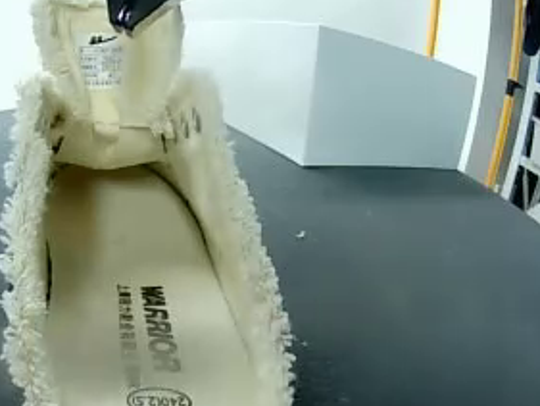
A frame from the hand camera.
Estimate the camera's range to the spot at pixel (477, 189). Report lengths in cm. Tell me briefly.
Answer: The spot at pixel (477, 189) lies at roughly 48.0 centimetres from the camera.
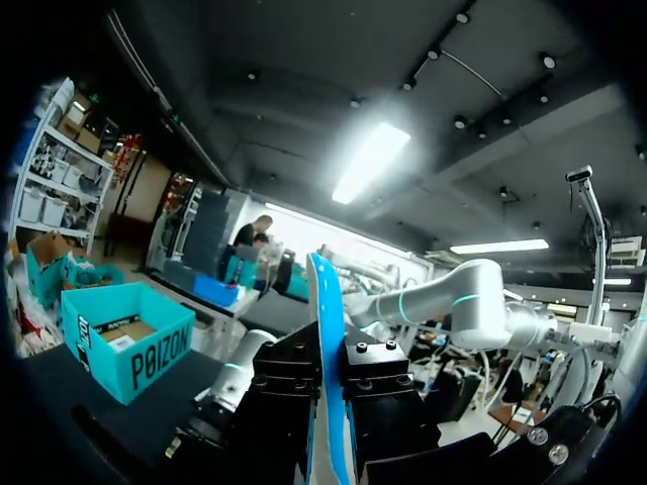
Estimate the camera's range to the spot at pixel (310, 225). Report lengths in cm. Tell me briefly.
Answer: The spot at pixel (310, 225) lies at roughly 471.8 centimetres from the camera.
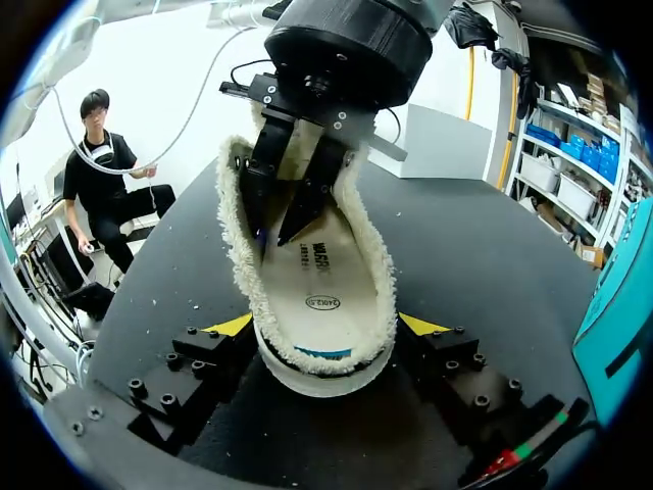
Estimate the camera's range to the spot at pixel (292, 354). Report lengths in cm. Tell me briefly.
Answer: The spot at pixel (292, 354) lies at roughly 7.6 centimetres from the camera.
